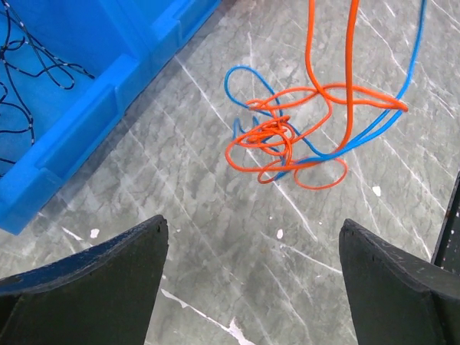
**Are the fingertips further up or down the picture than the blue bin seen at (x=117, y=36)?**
Down

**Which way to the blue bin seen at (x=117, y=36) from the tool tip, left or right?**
Left

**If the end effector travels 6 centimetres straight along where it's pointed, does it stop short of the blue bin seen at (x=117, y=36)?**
Yes

